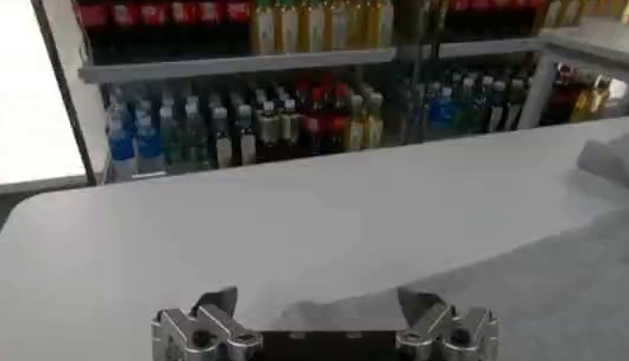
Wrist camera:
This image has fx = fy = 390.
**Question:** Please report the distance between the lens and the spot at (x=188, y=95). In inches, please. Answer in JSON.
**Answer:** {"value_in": 47.3}

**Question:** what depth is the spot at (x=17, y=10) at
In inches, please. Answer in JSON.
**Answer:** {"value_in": 52.8}

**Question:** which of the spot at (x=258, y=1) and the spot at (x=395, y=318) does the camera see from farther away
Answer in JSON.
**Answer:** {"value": "spot at (x=258, y=1)"}

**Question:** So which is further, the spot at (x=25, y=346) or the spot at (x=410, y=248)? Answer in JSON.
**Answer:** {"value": "spot at (x=410, y=248)"}

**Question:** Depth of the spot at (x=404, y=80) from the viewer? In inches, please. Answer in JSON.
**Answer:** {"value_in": 49.0}

